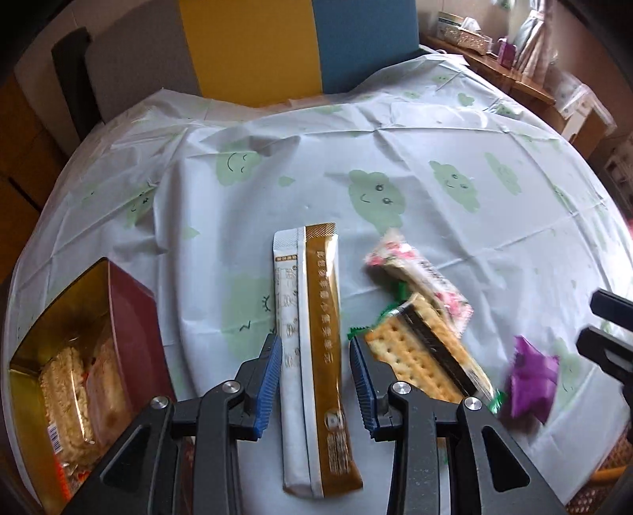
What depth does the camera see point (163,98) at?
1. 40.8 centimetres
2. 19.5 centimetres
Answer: 1
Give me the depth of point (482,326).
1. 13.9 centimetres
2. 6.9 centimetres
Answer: 1
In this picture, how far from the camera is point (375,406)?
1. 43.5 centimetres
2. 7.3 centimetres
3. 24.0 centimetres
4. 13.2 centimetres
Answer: 2
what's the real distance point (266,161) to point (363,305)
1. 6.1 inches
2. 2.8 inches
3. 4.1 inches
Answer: 1
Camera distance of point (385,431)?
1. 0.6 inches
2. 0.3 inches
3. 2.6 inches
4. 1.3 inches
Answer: 3
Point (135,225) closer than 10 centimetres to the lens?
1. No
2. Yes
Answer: 1
